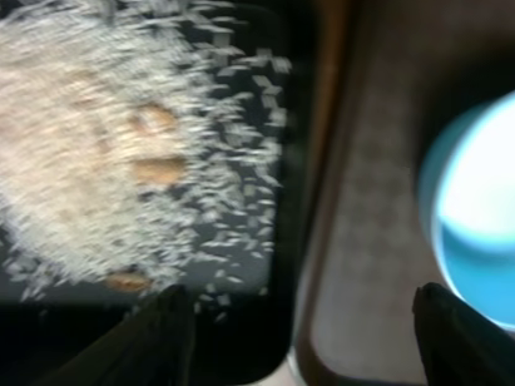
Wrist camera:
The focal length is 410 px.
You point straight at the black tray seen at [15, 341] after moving one hundred forty millimetres to the left and ninety-five millimetres down.
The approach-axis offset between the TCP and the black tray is sixty-seven millimetres.
